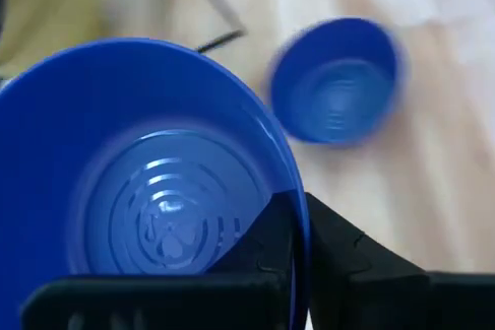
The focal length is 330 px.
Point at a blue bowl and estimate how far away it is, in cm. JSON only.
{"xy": [336, 74], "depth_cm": 32.8}
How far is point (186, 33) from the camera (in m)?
0.470
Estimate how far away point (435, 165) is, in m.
0.261
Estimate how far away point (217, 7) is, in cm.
45.6
